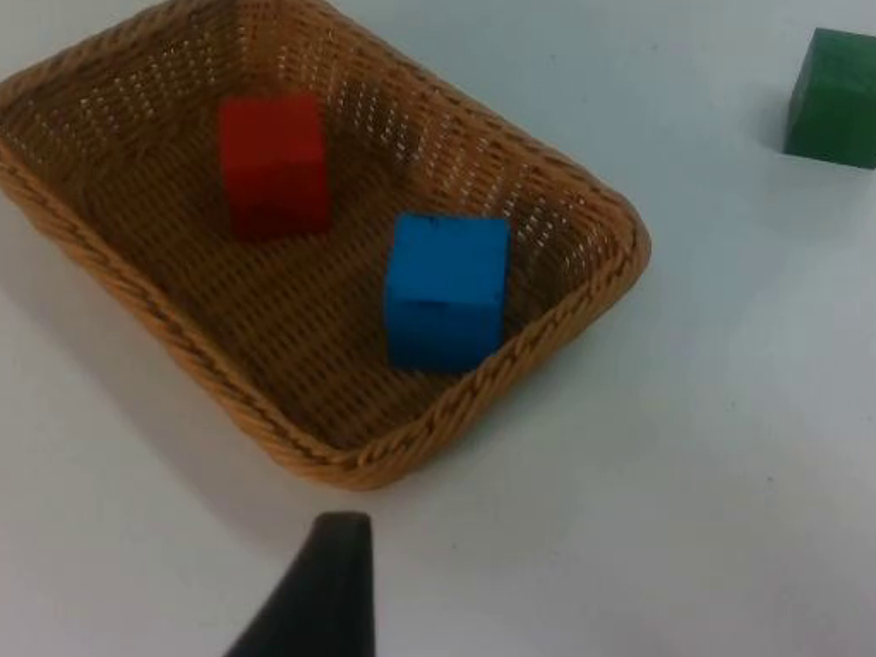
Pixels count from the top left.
the red cube at [270, 136] grasp width (cm) = 4.7
the red cube at [270, 136] tip-to-tip length (cm) = 6.7
Euclidean distance the blue cube at [446, 273] to the green cube at [849, 98] (cm) = 24.6
the blue cube at [446, 273] grip opening (cm) = 4.9
